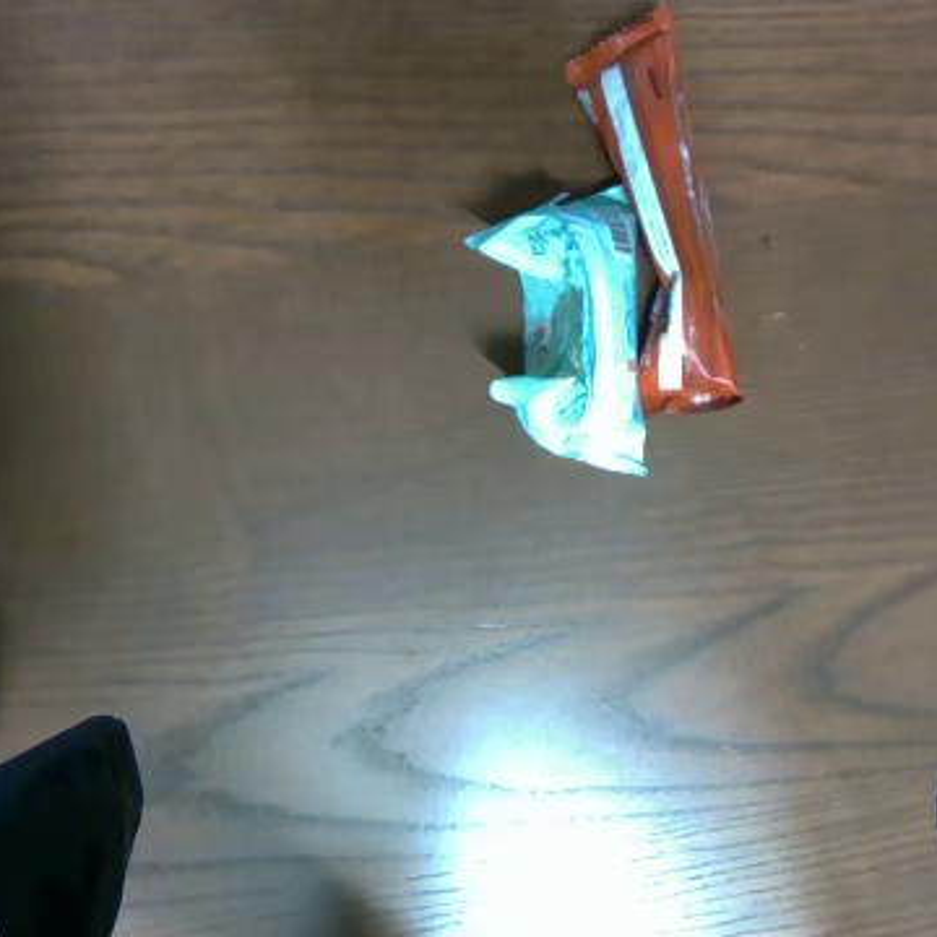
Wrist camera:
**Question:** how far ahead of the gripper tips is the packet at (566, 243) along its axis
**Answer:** 27.1 centimetres

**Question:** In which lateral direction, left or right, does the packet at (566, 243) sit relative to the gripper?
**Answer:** right

